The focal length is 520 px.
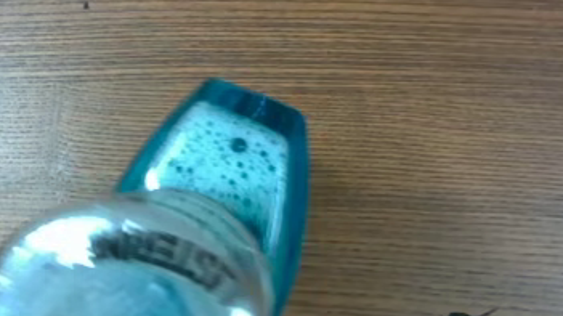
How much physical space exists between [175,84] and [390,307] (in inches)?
5.21

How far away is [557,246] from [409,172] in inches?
2.68

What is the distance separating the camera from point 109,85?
0.733ft

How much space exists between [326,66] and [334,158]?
0.131 ft

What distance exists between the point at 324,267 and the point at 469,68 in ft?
0.346

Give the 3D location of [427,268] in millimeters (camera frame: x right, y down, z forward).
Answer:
(60, 47, 229)

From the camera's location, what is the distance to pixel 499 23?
0.771ft

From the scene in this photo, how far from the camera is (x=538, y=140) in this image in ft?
0.768

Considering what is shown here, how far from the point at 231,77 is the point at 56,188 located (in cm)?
9.1

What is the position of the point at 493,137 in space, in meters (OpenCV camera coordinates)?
(0.089, -0.009, 0.233)

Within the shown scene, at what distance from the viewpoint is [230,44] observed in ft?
0.746

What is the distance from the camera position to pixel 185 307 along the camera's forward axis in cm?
6.0

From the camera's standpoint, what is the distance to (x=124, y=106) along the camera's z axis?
22.3cm

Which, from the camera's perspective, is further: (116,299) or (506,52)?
(506,52)

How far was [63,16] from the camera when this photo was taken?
223 millimetres

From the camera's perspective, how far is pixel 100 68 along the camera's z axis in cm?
22.3

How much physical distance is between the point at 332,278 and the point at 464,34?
11.9cm

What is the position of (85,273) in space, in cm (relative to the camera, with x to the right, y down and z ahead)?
(-2.3, 1.3, 5.8)

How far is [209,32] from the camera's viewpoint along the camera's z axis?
227mm

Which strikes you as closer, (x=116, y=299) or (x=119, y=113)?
(x=116, y=299)

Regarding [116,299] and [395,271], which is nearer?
[116,299]
